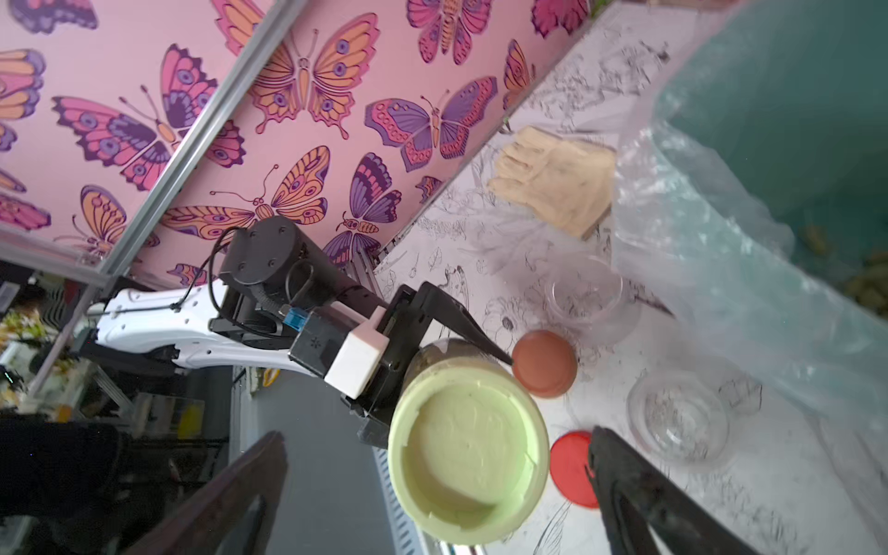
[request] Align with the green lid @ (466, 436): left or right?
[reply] Right
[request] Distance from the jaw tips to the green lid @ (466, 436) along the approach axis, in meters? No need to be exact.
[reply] 0.04 m
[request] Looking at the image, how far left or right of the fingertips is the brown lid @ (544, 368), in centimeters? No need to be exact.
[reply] Right by 14 cm
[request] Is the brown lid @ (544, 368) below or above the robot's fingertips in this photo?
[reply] Above
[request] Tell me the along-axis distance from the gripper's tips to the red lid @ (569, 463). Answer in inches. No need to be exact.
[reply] 6 in
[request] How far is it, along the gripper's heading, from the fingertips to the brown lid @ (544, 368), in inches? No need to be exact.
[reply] 10 in
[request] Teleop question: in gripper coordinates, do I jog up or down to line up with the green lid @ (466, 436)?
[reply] Down
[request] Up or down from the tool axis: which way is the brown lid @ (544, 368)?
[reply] Down
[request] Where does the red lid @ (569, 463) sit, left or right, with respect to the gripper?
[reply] Right
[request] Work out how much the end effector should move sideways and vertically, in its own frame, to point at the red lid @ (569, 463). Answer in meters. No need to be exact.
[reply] Right by 0.14 m / down by 0.24 m
